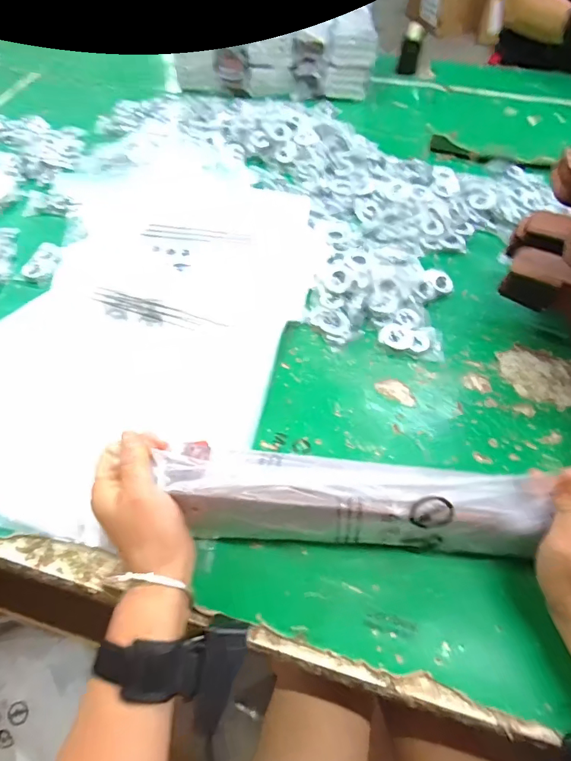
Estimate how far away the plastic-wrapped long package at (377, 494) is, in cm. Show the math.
Endpoints: (157, 481), (551, 507)
Actual size ≈ 32.1 cm
Apparent size = √((551 − 157)² + (507 − 481)²) = 395 px
Focal length ≈ 450 px
Depth = focal length × actual size ÷ apparent size = 450 × 32.1 ÷ 395 = 36.6 cm
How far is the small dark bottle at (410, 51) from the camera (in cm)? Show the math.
Endpoints: (417, 21), (403, 75)
Actual size ≈ 11.6 cm
Apparent size = √((417 − 403)² + (75 − 21)²) = 56 px
Depth = focal length × actual size ÷ apparent size = 450 × 11.6 ÷ 56 = 93.2 cm
